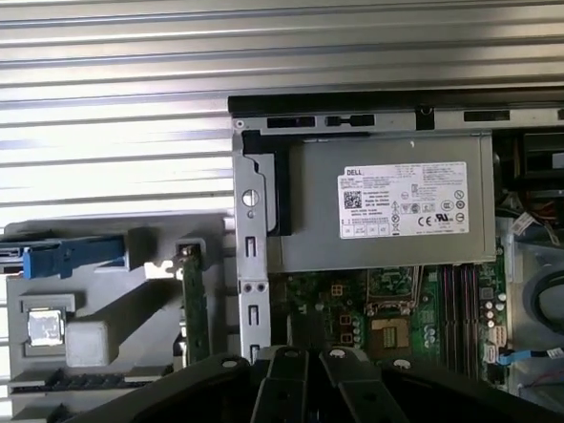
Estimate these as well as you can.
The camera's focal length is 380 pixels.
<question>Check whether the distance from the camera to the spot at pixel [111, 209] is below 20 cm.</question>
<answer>No</answer>
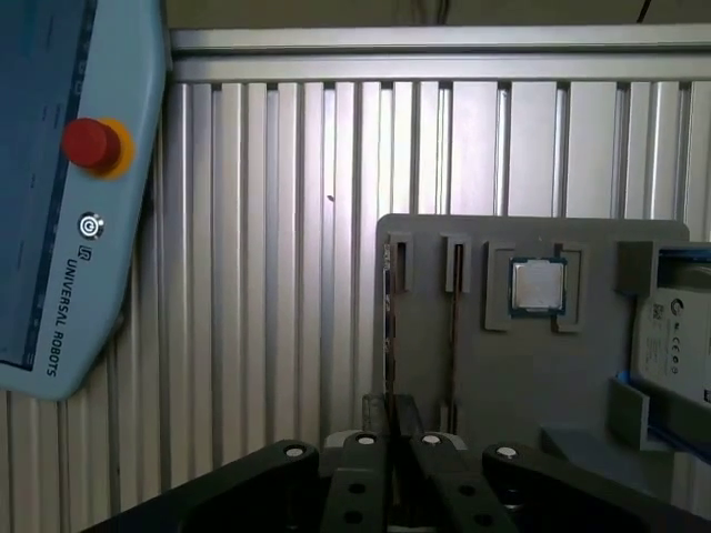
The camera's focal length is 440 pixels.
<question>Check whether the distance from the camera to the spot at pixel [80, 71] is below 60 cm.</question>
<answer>Yes</answer>
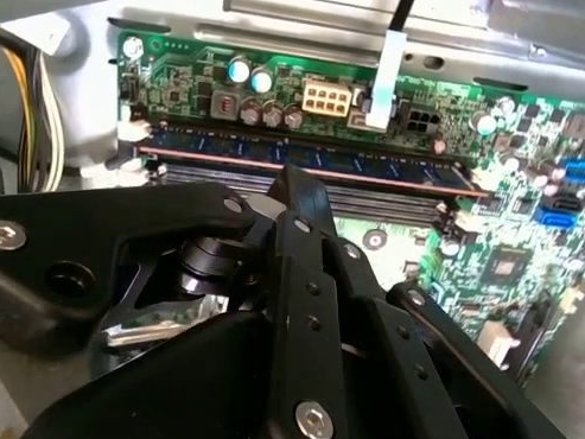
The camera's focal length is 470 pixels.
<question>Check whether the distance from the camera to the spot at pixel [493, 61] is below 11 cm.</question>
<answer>No</answer>
